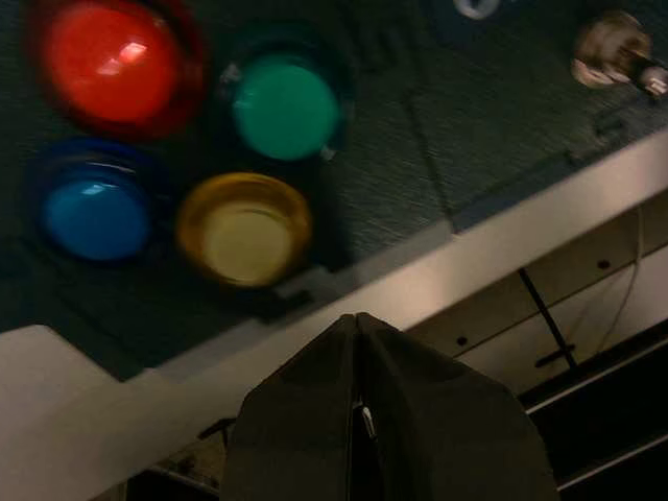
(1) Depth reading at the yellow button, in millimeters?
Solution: Approximately 108 millimetres.
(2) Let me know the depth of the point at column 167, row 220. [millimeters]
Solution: 113 millimetres or so.
